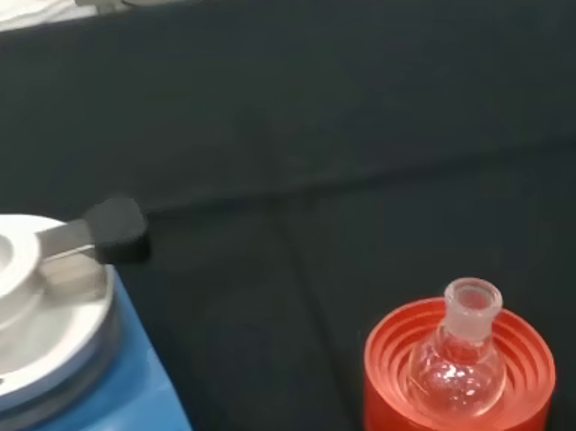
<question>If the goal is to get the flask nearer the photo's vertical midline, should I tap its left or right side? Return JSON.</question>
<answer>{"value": "right"}</answer>
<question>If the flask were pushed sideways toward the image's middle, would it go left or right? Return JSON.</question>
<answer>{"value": "left"}</answer>
